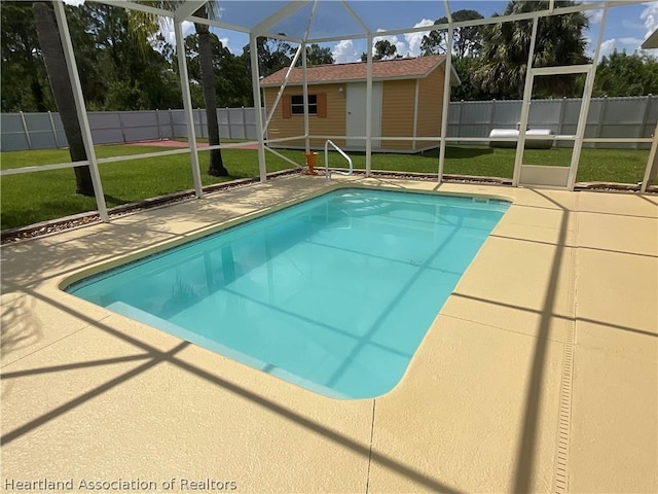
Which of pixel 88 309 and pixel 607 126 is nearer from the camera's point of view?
pixel 88 309

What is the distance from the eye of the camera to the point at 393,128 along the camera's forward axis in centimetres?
1411

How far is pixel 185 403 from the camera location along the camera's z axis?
216cm

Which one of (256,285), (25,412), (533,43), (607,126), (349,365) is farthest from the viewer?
(607,126)

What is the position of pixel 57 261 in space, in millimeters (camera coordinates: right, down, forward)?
(-3035, 166, 4281)

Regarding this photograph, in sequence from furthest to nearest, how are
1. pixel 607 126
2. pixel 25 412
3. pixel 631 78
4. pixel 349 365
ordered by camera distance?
pixel 631 78, pixel 607 126, pixel 349 365, pixel 25 412

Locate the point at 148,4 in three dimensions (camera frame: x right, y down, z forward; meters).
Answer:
(-3.54, -4.75, 7.53)

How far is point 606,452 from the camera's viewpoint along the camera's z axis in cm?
179

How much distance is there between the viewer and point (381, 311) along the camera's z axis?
3922 millimetres

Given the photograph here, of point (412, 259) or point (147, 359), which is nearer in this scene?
point (147, 359)

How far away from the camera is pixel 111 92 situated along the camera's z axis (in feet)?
87.5

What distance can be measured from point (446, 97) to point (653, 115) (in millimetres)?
10734

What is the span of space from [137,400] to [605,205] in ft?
23.2

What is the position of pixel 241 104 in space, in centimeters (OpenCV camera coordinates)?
(-672, -1089, 2934)

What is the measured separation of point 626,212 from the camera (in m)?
5.78

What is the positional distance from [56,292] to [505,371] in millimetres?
3811

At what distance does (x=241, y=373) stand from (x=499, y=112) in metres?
17.5

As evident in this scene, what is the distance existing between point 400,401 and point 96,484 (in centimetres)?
151

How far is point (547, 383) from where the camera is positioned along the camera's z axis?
225cm

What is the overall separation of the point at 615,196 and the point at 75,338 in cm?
822

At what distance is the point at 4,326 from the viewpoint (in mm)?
2969

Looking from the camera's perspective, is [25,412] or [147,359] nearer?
[25,412]

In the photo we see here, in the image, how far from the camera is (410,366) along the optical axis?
2459 mm
